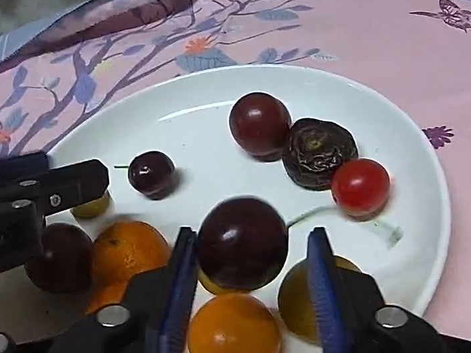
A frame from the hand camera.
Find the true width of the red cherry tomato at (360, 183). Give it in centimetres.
3.1 cm.

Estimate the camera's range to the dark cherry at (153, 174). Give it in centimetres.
24.4 cm.

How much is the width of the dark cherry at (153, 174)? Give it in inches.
1.2 in.

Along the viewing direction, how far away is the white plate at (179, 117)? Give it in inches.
12.0 in.

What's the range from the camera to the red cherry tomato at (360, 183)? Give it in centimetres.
20.2 cm.

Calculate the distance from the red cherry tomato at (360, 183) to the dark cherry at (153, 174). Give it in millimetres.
122 mm.

